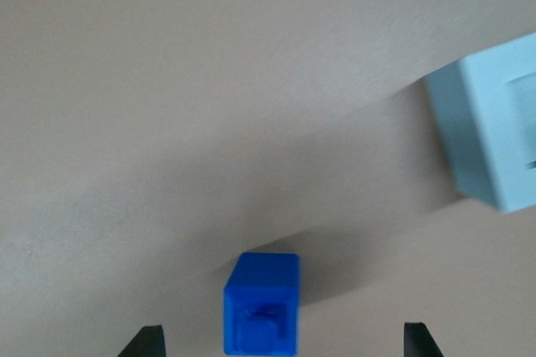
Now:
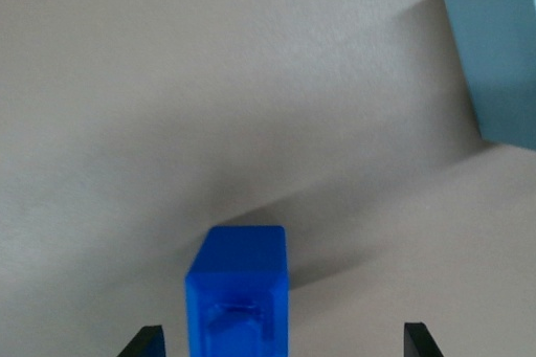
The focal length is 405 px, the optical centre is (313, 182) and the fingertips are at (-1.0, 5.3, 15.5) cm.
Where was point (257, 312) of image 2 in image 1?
[275, 316]
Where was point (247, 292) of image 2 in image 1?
[268, 302]
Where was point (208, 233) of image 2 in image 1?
[240, 258]
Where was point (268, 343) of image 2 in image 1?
[282, 341]
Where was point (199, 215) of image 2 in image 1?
[232, 243]
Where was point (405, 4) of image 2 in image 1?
[396, 88]
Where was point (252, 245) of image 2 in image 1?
[274, 268]
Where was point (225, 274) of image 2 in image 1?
[253, 288]
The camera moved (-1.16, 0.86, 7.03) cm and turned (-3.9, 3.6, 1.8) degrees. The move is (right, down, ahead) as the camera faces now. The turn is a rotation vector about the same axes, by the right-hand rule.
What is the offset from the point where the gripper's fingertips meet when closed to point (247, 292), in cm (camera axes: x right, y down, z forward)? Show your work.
In image 1: (268, 302)
Lens distortion: small
Without the rotation = (268, 302) rotated by (3.9, -3.6, -1.8) degrees = (246, 275)
Parallax in y = 275 - 292 = -17 px
Pixels from centre = 275 - 182 = 93 px
Depth = (focal length × move down - pixels from centre × move ahead) / parallax = (405 × 0.86 - 93 × 7.03) / (-17) = (348.3 - 653.79) / (-17) = -305.49 / (-17) = 18.0 cm
Right of the camera = (x - centre x) × depth / focal length = (247 - 313) × 18.0 / 405 = -2.9 cm
Down from the camera = (y - centre y) × depth / focal length = (292 - 182) × 18.0 / 405 = 4.9 cm
From the fingertips = (right, down, depth) - fingertips = (-2.9, 4.9, 18.0) - (-1.0, 5.3, 15.5) = (-1.9, -0.4, 2.5) cm
Would closing now pinch that exact spot? no
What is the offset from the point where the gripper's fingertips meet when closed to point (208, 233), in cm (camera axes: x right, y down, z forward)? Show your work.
In image 1: (240, 258)
Lens distortion: small
Without the rotation = (240, 258) rotated by (3.9, -3.6, -1.8) degrees = (216, 233)
Parallax in x = 216 - 208 = 8 px, too small to triangulate
Depth by eye ≈ 23.5 cm
Right of the camera = (x - centre x) × depth / focal length = (208 - 313) × 23.5 / 405 = -6.1 cm
Down from the camera = (y - centre y) × depth / focal length = (233 - 182) × 23.5 / 405 = 3.0 cm
From the fingertips = (right, down, depth) - fingertips = (-6.1, 3.0, 23.5) - (-1.0, 5.3, 15.5) = (-5.1, -2.3, 8.0) cm
Would closing now pinch that exact spot? no
